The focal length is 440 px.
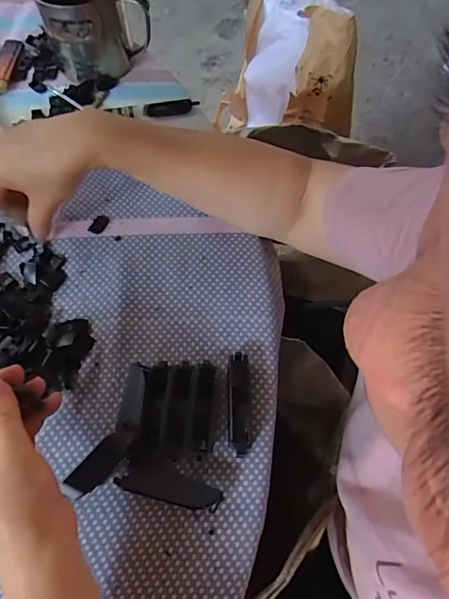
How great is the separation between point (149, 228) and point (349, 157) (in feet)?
1.668

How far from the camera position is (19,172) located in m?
0.331

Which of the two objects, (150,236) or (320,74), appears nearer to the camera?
(150,236)

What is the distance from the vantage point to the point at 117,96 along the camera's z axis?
19.66 inches

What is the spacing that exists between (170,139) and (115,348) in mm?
175

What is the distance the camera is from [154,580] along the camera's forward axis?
29.2cm

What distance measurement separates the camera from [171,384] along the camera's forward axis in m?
0.342

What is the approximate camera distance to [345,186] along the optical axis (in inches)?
14.51

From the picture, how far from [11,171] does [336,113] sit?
2.572 ft

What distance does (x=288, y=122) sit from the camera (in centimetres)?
100.4

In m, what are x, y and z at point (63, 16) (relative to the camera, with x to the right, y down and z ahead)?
(-0.159, -0.279, 0.435)

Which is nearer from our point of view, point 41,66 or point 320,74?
point 41,66

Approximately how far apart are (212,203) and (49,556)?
278 mm

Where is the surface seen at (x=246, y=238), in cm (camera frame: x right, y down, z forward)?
(2.1, -5.7, 41.3)

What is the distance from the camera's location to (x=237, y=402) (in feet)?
1.091

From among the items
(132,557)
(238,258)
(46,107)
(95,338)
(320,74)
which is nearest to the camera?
(132,557)

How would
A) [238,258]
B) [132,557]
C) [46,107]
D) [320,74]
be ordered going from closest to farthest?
[132,557]
[238,258]
[46,107]
[320,74]

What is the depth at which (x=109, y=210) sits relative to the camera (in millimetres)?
423

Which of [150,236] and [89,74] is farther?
[89,74]

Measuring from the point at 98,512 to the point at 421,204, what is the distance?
0.312m

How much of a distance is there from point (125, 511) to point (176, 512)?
36mm

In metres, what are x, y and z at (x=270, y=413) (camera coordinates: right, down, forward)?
(0.036, 0.089, 0.344)

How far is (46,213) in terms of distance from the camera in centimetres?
36.6
